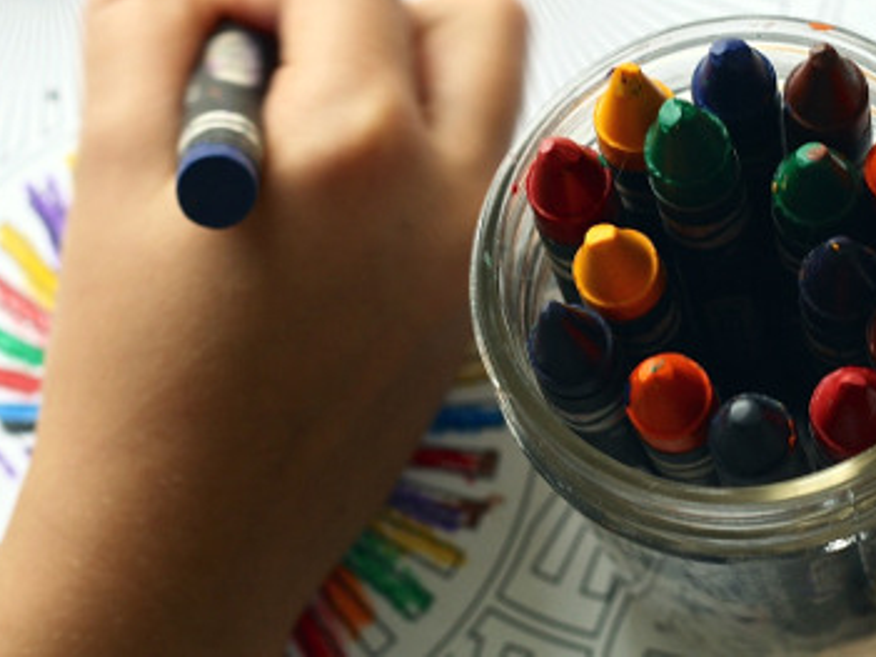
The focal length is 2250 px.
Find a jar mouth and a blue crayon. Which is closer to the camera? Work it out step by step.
Jar mouth: pixel (802, 495), depth ~ 26.1 cm
Blue crayon: pixel (223, 128), depth ~ 33.7 cm
Comparison: 26.1 < 33.7
Closer to the camera: jar mouth
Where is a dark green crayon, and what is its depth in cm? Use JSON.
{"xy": [707, 236], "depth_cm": 28.0}
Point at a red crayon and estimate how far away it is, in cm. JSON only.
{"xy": [567, 203], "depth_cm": 27.9}
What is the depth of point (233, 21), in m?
0.370
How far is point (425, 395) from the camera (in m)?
0.346
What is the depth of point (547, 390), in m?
0.275
